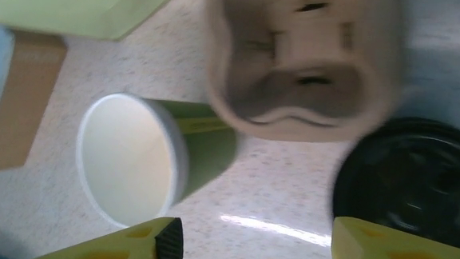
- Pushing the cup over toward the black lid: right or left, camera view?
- Right.
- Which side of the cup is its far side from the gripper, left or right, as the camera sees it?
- Left.
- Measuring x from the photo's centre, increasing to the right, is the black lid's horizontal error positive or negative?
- Positive.
